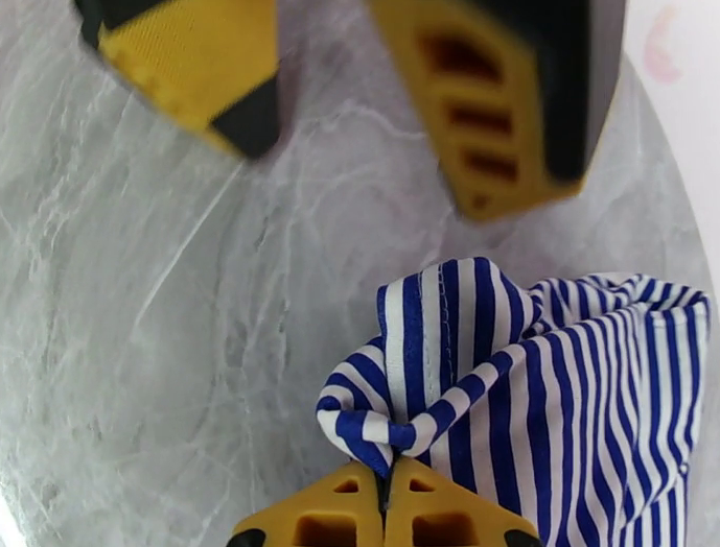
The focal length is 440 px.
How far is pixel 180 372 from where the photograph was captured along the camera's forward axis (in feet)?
0.38

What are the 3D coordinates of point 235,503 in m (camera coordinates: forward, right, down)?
(0.112, -0.037, 0.068)

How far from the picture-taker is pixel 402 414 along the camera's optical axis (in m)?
0.10

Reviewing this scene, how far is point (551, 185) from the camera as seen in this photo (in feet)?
0.20

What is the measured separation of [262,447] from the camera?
0.12 meters

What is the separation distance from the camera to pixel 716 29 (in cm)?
18.6

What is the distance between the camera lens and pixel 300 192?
0.456ft

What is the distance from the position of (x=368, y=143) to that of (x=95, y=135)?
9.5 cm

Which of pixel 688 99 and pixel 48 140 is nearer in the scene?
pixel 48 140

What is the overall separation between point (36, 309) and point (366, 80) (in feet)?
0.46

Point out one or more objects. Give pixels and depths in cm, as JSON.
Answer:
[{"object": "striped shirt", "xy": [547, 387], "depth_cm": 12.7}]

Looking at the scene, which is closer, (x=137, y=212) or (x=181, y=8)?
(x=181, y=8)

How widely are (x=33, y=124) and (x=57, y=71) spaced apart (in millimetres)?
22

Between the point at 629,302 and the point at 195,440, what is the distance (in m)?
0.17

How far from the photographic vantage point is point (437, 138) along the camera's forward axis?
0.213 feet

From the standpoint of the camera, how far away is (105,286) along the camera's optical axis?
110mm

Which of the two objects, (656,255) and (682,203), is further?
(682,203)

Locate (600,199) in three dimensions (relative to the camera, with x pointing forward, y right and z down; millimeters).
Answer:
(201, 124, -37)
